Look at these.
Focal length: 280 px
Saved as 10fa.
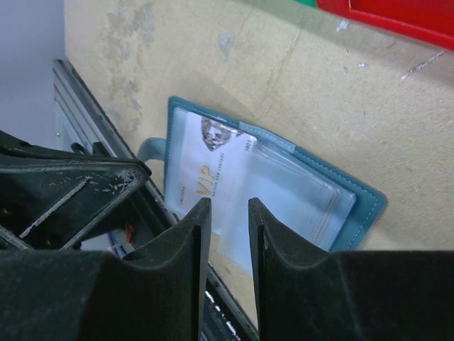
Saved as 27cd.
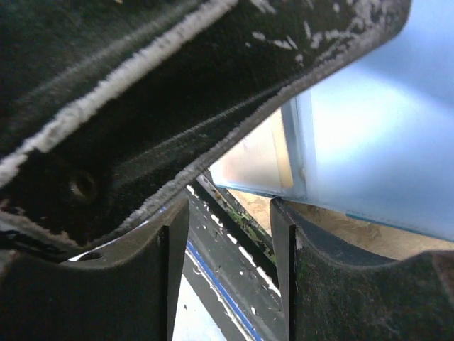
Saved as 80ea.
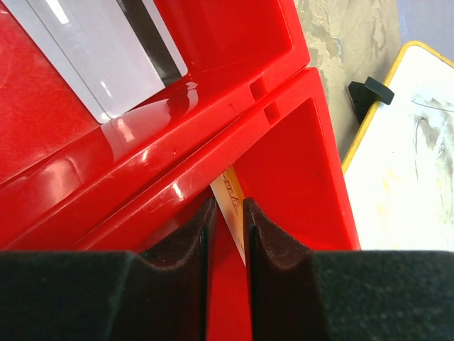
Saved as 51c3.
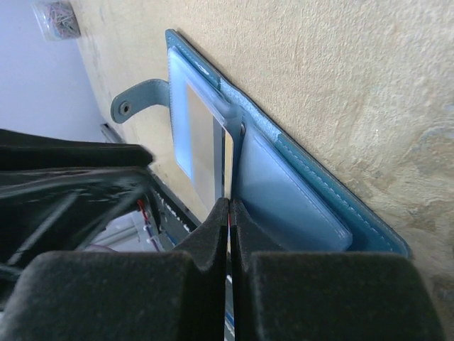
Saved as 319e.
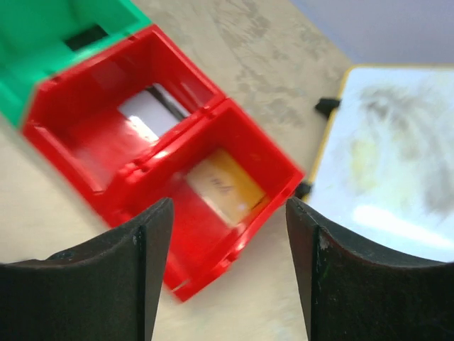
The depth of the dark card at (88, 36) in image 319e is 36.5 centimeters.
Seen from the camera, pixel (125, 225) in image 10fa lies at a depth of 36.8 centimeters.
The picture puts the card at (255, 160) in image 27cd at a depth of 14.2 centimeters.
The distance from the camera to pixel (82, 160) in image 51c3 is 14.9 centimeters.
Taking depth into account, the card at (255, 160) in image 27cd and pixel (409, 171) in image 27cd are 7.0 centimeters apart.
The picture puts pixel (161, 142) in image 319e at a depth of 26.5 centimeters.
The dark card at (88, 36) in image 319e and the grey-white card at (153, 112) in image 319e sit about 13.8 centimeters from each other.
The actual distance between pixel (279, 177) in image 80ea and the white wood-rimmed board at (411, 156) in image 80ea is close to 17.6 centimeters.
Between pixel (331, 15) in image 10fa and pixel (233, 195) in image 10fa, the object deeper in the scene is pixel (233, 195) in image 10fa.
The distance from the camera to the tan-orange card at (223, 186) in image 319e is 34.7 centimeters.
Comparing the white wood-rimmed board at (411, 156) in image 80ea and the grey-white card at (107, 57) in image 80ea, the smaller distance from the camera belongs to the grey-white card.
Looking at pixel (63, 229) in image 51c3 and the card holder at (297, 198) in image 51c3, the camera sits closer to the card holder at (297, 198) in image 51c3.
